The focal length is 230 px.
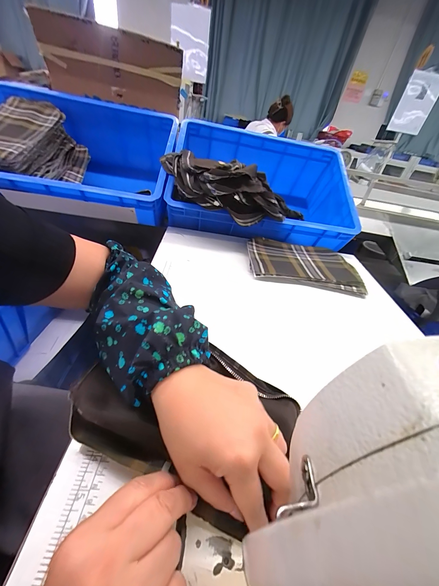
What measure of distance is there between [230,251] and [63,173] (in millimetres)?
512

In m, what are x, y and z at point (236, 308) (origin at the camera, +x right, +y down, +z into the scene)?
(0.039, 0.036, 0.532)

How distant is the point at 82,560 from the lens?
0.118 meters

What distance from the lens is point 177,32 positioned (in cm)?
122.6

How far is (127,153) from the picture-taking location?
0.779m

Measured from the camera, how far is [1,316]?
54.6 cm

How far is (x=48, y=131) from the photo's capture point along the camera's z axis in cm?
60.5

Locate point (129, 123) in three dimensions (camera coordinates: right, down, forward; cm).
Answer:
(-27.4, -51.8, 71.0)

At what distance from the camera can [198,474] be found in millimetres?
180

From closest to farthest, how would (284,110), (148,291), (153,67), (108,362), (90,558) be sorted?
(90,558) → (108,362) → (148,291) → (153,67) → (284,110)

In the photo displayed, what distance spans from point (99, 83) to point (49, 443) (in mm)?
1024

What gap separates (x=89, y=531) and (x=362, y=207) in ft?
3.976

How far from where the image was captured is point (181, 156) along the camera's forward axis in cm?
59.0

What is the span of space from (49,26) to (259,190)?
71.0 centimetres

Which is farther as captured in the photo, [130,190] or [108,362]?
[130,190]

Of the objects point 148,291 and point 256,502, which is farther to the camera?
point 148,291

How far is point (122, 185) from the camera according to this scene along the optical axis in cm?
83.0

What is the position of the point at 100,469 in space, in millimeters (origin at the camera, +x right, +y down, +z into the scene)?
(-109, 162, 212)

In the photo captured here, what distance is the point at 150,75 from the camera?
736 mm

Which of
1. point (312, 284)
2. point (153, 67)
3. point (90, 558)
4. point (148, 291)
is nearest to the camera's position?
point (90, 558)

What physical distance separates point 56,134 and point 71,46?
0.238 meters

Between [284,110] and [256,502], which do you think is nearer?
[256,502]

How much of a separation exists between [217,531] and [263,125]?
228.2 centimetres
